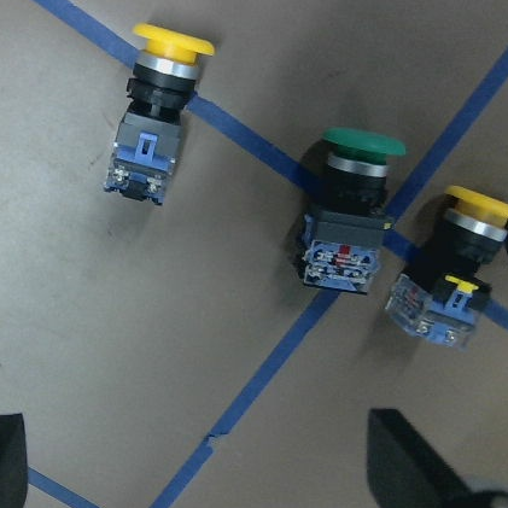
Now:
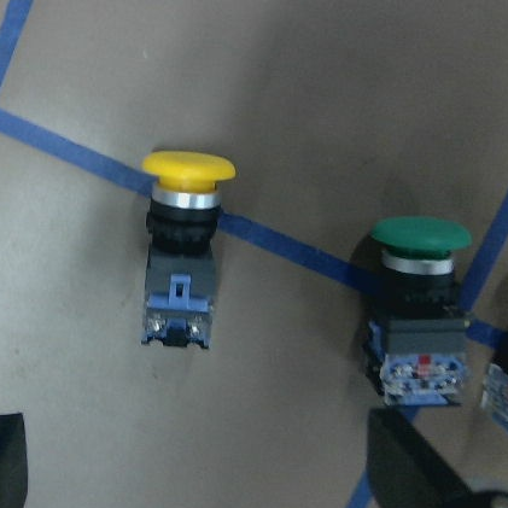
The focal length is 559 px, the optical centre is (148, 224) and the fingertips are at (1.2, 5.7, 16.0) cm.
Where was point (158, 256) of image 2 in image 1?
[132, 113]
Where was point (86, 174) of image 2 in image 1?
[79, 36]
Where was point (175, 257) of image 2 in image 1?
[147, 117]
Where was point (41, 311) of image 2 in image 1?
[17, 156]
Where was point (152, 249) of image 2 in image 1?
[128, 109]
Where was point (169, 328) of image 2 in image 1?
[130, 181]
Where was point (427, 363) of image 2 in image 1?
[346, 253]
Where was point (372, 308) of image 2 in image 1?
[310, 204]
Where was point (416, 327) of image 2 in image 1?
[343, 220]
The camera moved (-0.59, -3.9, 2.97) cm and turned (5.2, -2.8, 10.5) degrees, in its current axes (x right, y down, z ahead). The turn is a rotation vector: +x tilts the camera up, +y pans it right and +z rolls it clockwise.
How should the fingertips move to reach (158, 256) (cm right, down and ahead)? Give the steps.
Match in image 1: (132, 113)
Lens distortion: small
Without the rotation = (132, 113) rotated by (-5.2, 2.8, -10.5) degrees = (144, 167)
Disparity in y = 167 − 256 = -89 px
Pixels from centre = 167 − 224 = -57 px
Depth = (focal length × move down − pixels from centre × move ahead) ÷ disparity = (559 × (-3.9) − (-57) × 2.97) ÷ (-89) = (-2180.1 − (-169.29)) ÷ (-89) = -2010.81 ÷ (-89) = 22.6 cm
Right of the camera = (x − centre x) × depth ÷ focal length = (158 − 148) × 22.6 ÷ 559 = 0.4 cm
Down from the camera = (y − centre y) × depth ÷ focal length = (256 − 224) × 22.6 ÷ 559 = 1.3 cm
Offset = (right, down, depth) − fingertips = (0.4, 1.3, 22.6) − (1.2, 5.7, 16.0) = (-0.8, -4.4, 6.6) cm
Is that point where the fingertips would close? no
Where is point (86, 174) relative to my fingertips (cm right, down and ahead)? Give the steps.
Match in image 1: (79, 36)
Lens distortion: small
Without the rotation = (79, 36) rotated by (-5.2, 2.8, -10.5) degrees = (80, 104)
Disparity in y = 104 − 174 = -70 px
Pixels from centre = 104 − 224 = -120 px
Depth = (focal length × move down − pixels from centre × move ahead) ÷ disparity = (559 × (-3.9) − (-120) × 2.97) ÷ (-70) = (-2180.1 − (-356.4)) ÷ (-70) = -1823.7 ÷ (-70) = 26.1 cm
Right of the camera = (x − centre x) × depth ÷ focal length = (86 − 148) × 26.1 ÷ 559 = -2.9 cm
Down from the camera = (y − centre y) × depth ÷ focal length = (174 − 224) × 26.1 ÷ 559 = -2.3 cm
Offset = (right, down, depth) − fingertips = (-2.9, -2.3, 26.1) − (1.2, 5.7, 16.0) = (-4.1, -8.0, 10.1) cm
Is that point where the fingertips would close? no
